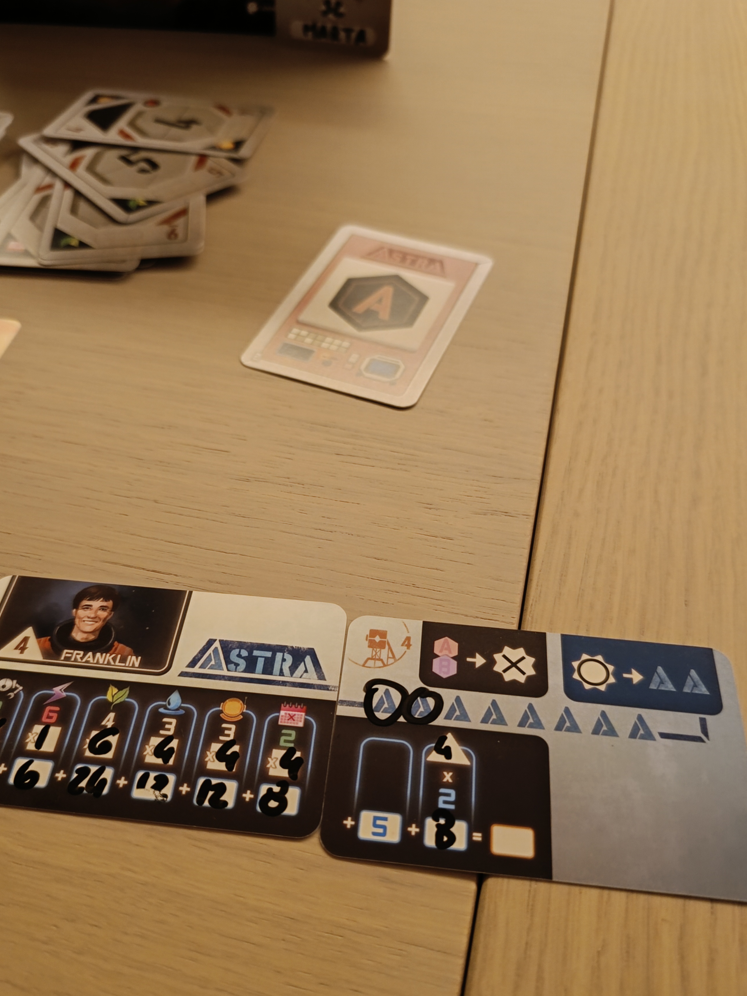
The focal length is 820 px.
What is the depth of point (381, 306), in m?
0.293
